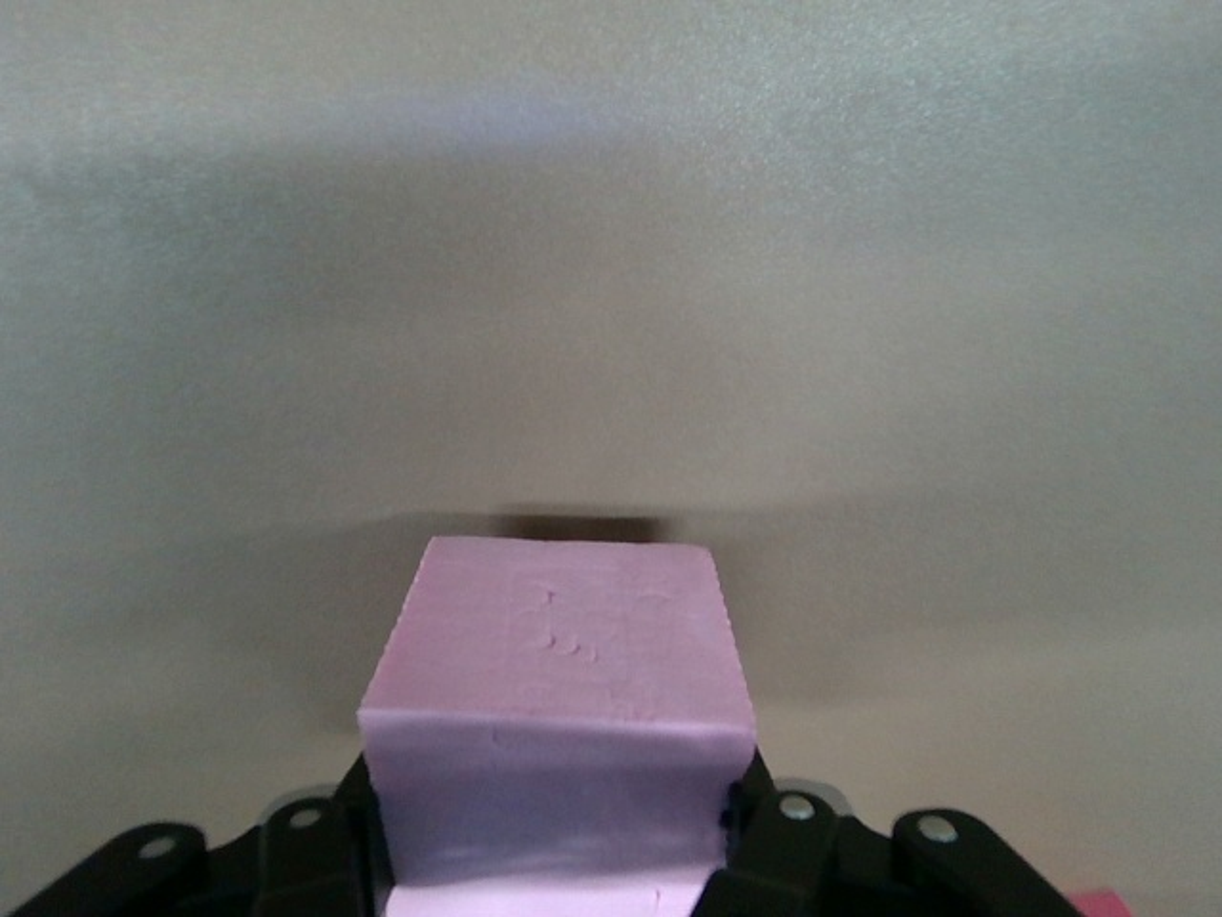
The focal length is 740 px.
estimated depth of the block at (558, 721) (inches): 4.6
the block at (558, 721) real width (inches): 2.5
